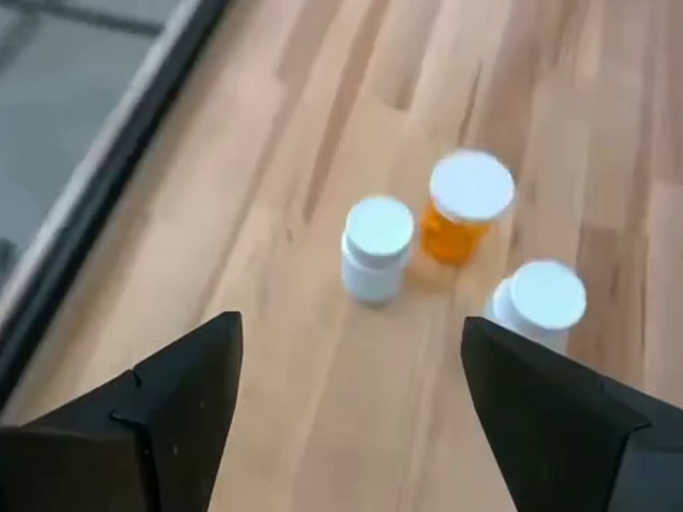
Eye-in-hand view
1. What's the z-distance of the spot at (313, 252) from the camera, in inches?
Maybe 12.4 in.
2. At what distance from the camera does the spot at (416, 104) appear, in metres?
About 0.369 m.
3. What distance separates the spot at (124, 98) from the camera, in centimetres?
Around 35.5 cm.
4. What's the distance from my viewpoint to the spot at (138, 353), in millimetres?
Approximately 285 mm.
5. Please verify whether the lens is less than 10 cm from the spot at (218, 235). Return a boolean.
False
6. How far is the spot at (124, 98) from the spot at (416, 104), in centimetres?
approx 23.1 cm
